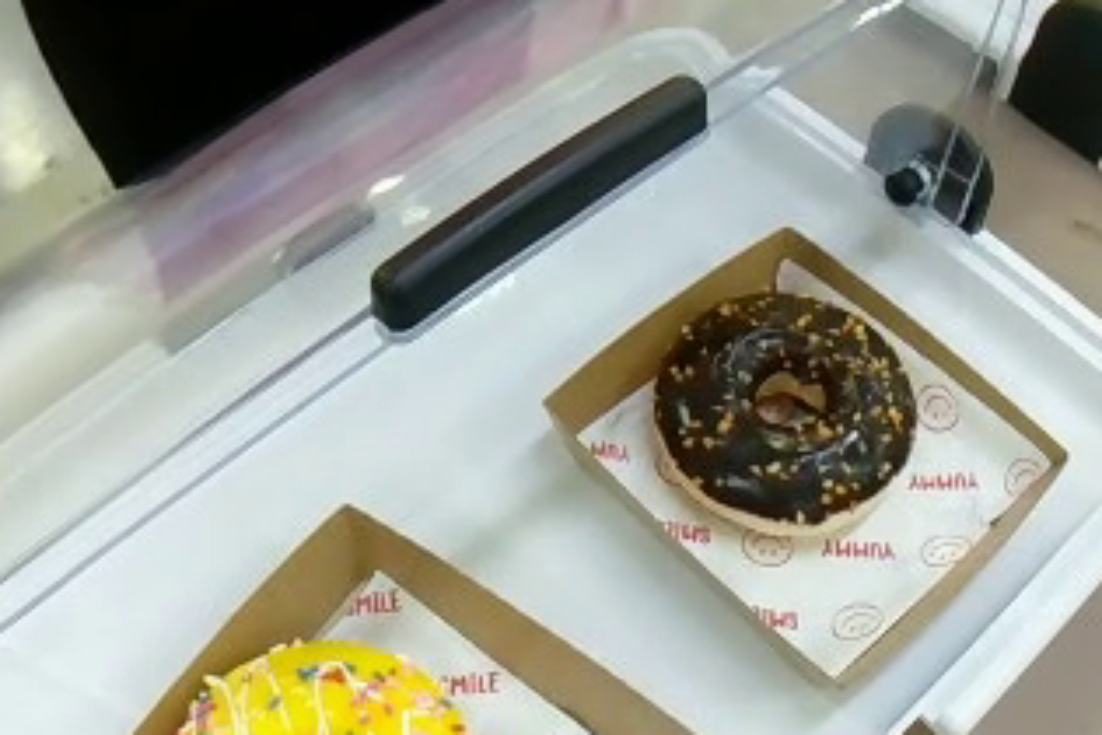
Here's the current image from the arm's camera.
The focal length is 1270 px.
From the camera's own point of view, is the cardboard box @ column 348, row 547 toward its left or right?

left

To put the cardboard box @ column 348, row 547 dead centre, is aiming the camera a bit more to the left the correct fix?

yes

